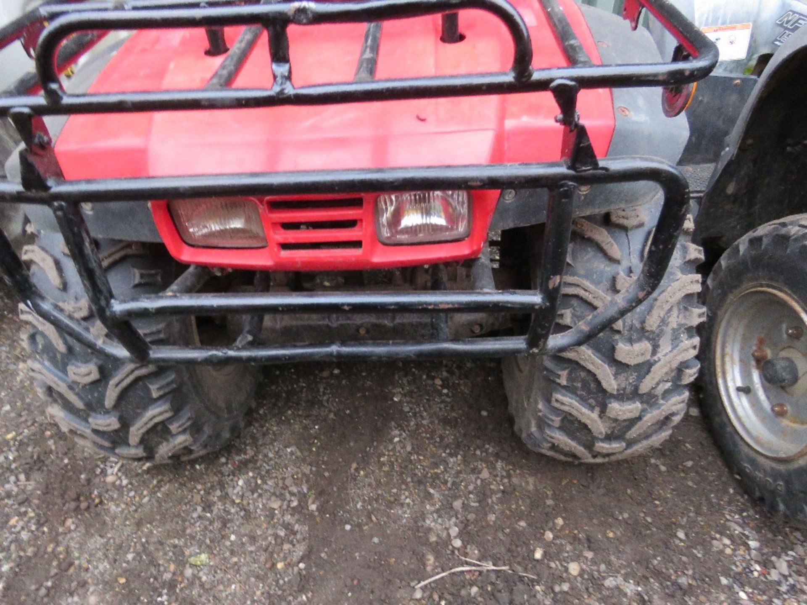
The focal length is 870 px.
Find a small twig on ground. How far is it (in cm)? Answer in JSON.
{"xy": [473, 568], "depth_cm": 145.1}
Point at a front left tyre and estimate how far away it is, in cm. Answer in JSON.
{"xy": [127, 386], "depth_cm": 138.8}
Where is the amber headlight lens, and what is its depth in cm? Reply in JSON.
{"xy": [219, 222], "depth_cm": 114.4}
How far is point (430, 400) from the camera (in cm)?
179.0
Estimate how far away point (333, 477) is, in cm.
162.7
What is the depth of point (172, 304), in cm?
110.3
